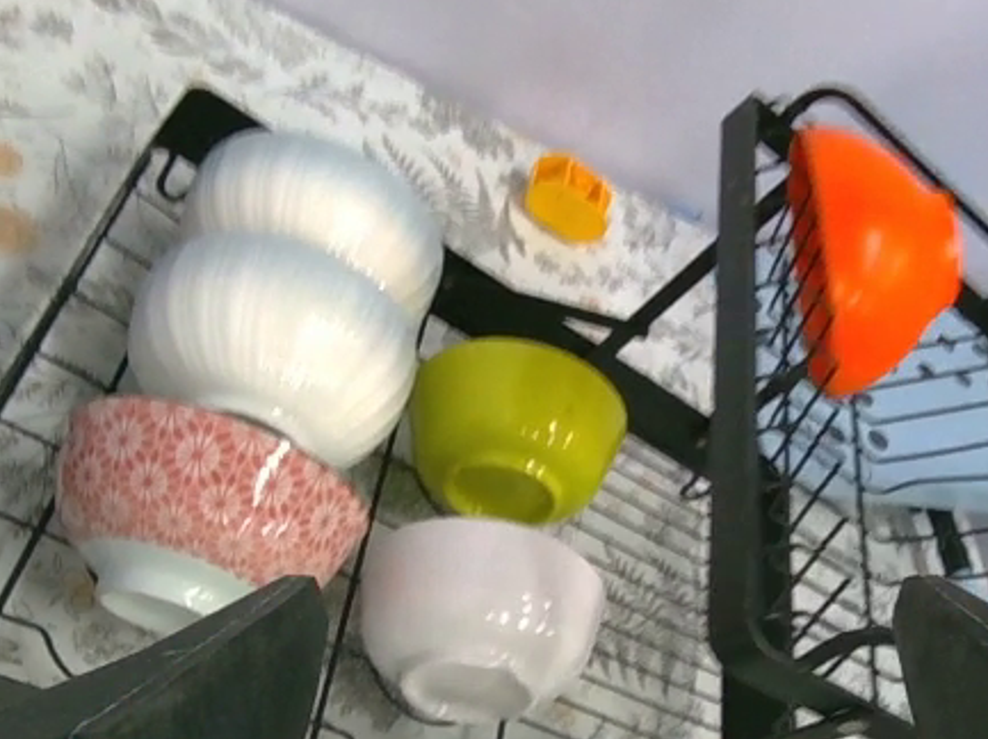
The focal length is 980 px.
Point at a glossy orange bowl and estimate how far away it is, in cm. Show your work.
Location: (877, 226)
Edge pixels: (869, 141), (884, 375)
Apparent size = sqrt((884 - 869)^2 + (375 - 141)^2) = 234 px
True size ≈ 9.3 cm
Distance = focal length * true size / apparent size = 980 * 9.3 / 234 = 38.9 cm
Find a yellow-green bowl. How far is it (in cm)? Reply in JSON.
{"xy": [514, 404], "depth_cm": 45.9}
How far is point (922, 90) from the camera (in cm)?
76.2
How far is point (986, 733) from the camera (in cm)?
11.3
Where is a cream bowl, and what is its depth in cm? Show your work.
Location: (286, 185)
Edge pixels: (201, 166), (441, 255)
Apparent size = sqrt((441 - 201)^2 + (255 - 166)^2) = 256 px
True size ≈ 10.7 cm
Distance = focal length * true size / apparent size = 980 * 10.7 / 256 = 41.0 cm
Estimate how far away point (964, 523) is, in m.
0.924
